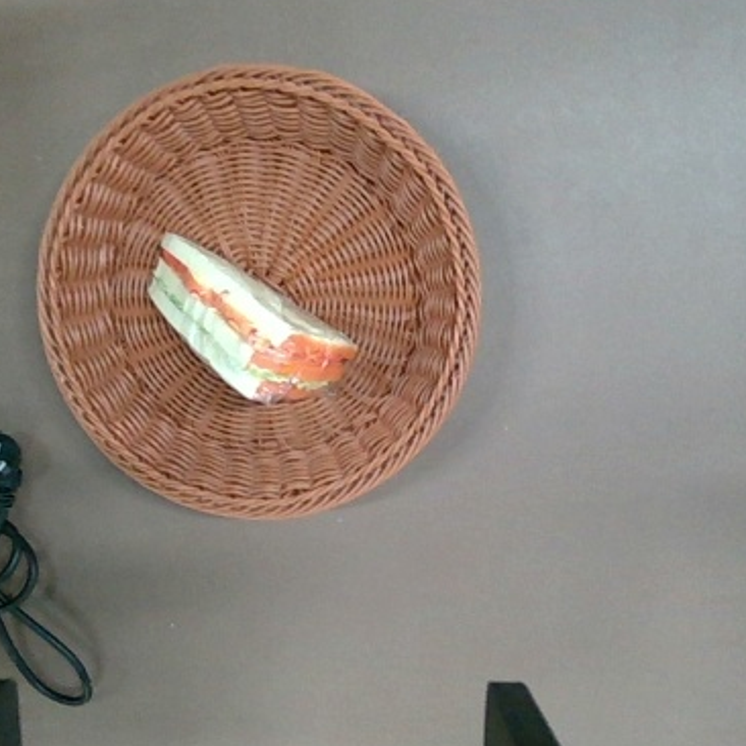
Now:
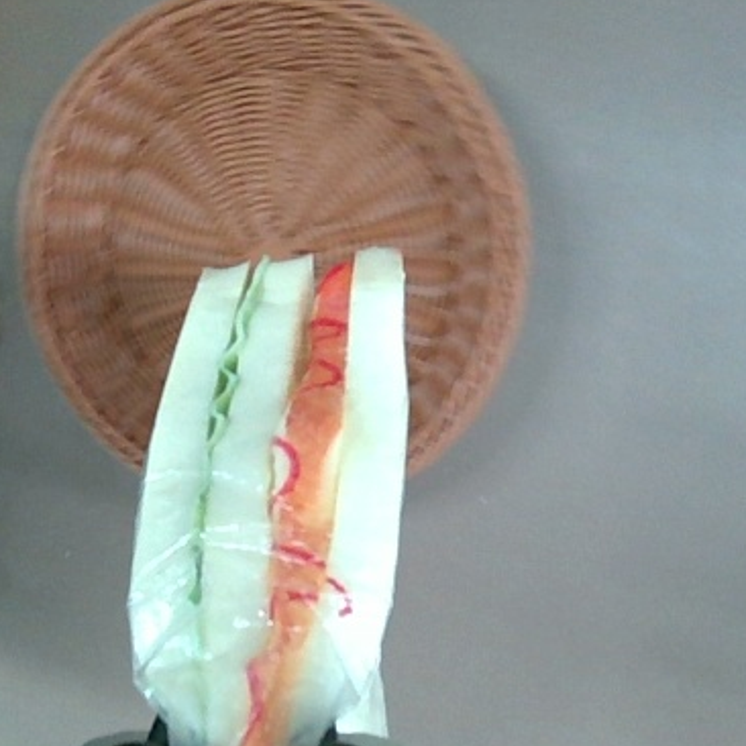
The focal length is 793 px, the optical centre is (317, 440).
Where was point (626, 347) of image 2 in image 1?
[567, 258]
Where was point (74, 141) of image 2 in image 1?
[67, 263]
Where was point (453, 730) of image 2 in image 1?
[561, 639]
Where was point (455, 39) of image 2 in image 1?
[339, 75]
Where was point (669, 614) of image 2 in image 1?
[694, 460]
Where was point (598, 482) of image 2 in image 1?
[591, 374]
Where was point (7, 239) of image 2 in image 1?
[28, 372]
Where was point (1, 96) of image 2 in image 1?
out of view
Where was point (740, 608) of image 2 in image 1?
out of view
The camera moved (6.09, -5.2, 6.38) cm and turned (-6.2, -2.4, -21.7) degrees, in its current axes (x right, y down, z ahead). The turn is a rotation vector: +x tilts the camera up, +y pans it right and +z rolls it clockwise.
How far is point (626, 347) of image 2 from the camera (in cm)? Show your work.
Match in image 1: (567, 258)
Lens distortion: small
Without the rotation = (567, 258) rotated by (6.2, 2.4, 21.7) degrees = (678, 281)
Disparity in y = 281 − 347 = -66 px
Pixels from centre = 281 − 440 = -159 px
Depth = (focal length × move down − pixels from centre × move ahead) / disparity = (793 × (-5.2) − (-159) × 6.38) / (-66) = (-4123.6 − (-1014.42)) / (-66) = -3109.18 / (-66) = 47.1 cm
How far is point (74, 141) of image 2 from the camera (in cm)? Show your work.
Match in image 1: (67, 263)
Lens distortion: small
Without the rotation = (67, 263) rotated by (6.2, 2.4, 21.7) degrees = (195, 98)
Disparity in x = 195 − 74 = 121 px
Pixels from centre = 195 − 317 = -122 px
Depth = (focal length × move right − pixels from centre × move ahead) / disparity = (793 × 6.09 − (-122) × 6.38) / 121 = (4829.37 − (-778.36)) / 121 = 5607.73 / 121 = 46.3 cm
